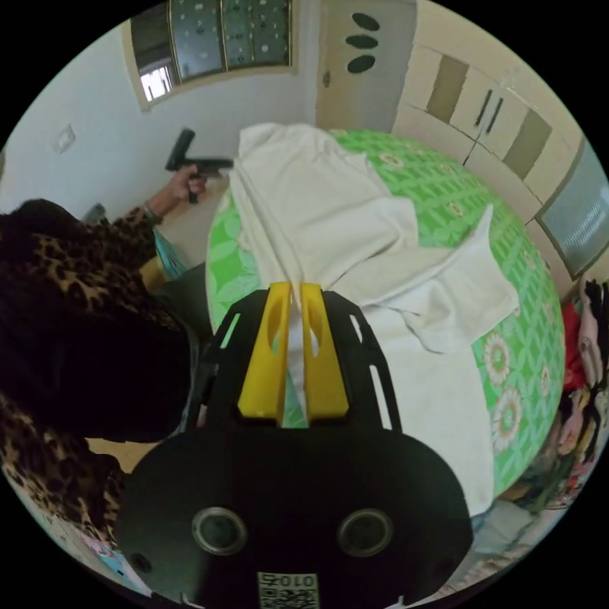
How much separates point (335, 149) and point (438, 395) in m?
0.596

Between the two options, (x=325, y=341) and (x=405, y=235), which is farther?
(x=405, y=235)

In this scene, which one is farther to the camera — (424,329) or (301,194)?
(301,194)

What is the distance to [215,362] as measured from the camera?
0.071 meters

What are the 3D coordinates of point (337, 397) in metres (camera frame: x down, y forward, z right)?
(0.034, 0.063, 0.013)

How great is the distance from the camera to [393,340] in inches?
8.82

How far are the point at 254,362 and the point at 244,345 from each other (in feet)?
0.035

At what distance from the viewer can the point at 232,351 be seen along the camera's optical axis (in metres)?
0.077

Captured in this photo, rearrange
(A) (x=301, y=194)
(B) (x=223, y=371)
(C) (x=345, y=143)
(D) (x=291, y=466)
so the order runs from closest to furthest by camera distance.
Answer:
(D) (x=291, y=466)
(B) (x=223, y=371)
(A) (x=301, y=194)
(C) (x=345, y=143)

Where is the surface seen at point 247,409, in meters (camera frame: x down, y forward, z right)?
(0.037, 0.058, -0.020)

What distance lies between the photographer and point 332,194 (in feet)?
1.067

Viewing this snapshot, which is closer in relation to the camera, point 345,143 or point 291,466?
point 291,466

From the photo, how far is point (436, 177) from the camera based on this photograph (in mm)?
431

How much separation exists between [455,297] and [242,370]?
322mm

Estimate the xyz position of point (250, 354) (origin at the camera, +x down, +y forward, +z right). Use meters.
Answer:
(0.022, 0.076, -0.023)

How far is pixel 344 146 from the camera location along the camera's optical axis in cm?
45.8

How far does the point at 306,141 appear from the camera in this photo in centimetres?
40.1

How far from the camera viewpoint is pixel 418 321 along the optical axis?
230mm

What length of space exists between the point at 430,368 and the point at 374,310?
4.68 inches

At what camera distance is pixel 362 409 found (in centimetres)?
6.0

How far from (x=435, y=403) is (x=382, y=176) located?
501 mm

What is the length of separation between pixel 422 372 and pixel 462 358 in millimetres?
84

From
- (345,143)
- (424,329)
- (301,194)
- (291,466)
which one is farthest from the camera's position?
(345,143)
